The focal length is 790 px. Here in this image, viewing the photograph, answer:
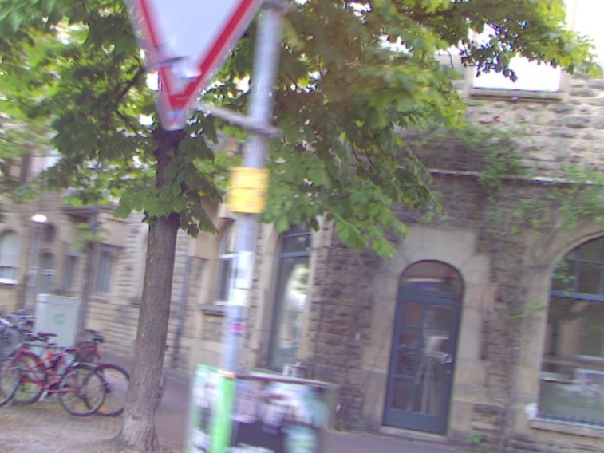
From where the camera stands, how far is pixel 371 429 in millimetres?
12498

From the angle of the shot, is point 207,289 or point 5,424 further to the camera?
point 207,289

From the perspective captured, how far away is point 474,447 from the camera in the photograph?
12342 millimetres

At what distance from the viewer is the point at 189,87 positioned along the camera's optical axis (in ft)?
11.0

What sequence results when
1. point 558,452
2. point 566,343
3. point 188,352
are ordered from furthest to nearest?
1. point 188,352
2. point 566,343
3. point 558,452

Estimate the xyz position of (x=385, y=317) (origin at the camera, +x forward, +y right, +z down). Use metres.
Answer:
(12.73, 1.27, 1.39)

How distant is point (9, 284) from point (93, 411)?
68.1 feet

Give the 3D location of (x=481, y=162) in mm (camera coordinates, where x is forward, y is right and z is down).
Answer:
(12805, 2646, -908)

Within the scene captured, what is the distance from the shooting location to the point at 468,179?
12938 millimetres

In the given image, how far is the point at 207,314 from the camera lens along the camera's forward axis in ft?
58.9

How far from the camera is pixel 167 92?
10.6ft

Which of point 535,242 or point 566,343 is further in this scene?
point 566,343

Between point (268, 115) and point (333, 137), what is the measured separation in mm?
3051

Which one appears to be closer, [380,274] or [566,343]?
[380,274]

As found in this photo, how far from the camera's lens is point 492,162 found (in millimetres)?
12373

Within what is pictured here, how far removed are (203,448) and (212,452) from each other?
0.19 meters

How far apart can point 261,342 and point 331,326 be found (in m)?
2.77

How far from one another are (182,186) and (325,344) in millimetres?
5733

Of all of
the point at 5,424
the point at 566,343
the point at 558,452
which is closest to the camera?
the point at 5,424

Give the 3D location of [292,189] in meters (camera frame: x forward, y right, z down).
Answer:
(6.07, -0.09, -0.27)

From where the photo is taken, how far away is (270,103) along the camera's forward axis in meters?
3.79

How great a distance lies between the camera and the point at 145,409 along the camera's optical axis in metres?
7.50

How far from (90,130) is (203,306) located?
10948mm
